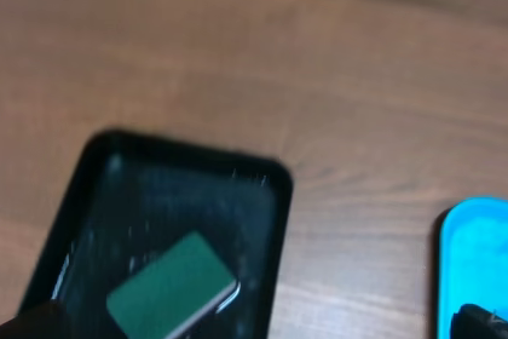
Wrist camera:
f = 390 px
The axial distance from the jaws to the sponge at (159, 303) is 16 cm.
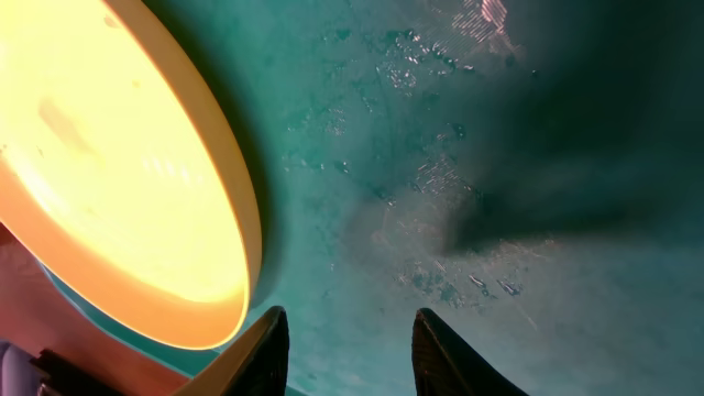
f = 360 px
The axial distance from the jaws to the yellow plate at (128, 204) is 8 cm.
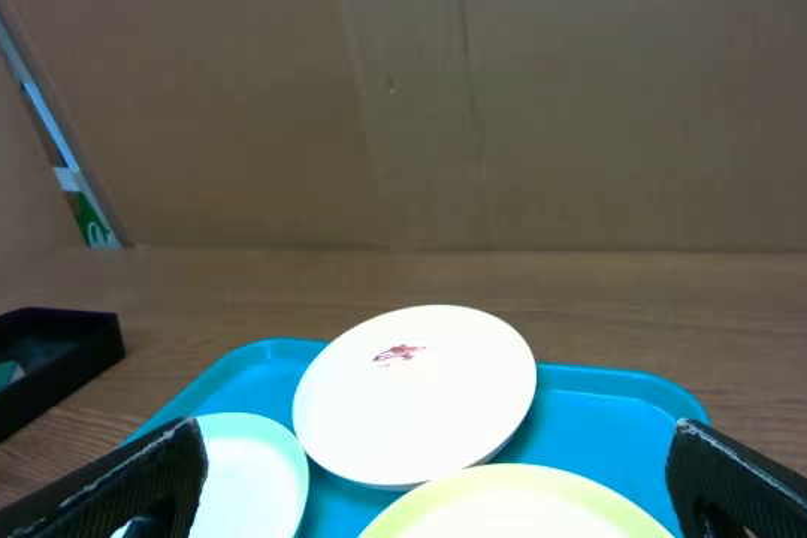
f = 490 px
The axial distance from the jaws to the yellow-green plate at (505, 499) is 13 cm.
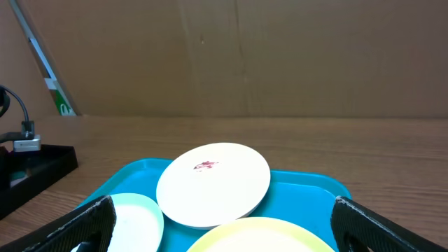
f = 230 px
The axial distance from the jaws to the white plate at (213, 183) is 25 cm.
